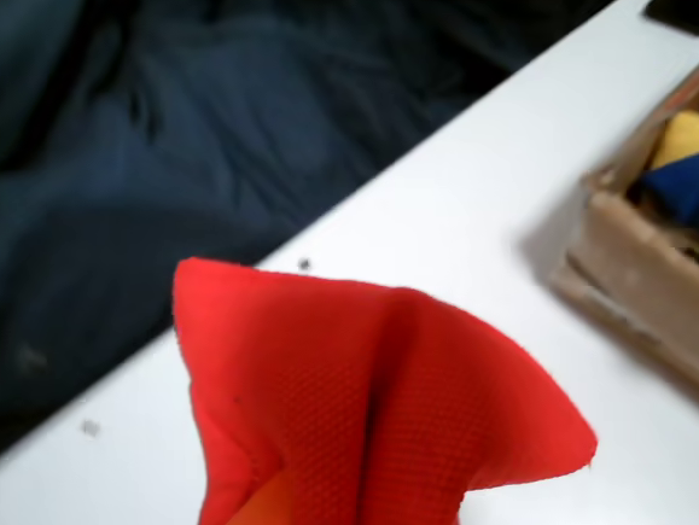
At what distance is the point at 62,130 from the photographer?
32.0cm

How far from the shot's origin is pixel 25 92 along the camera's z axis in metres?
0.33

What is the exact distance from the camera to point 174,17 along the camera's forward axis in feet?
1.15

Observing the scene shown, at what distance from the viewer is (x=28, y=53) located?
33.4cm

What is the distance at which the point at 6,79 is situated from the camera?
13.01 inches

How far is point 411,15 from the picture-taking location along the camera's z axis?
1.127ft
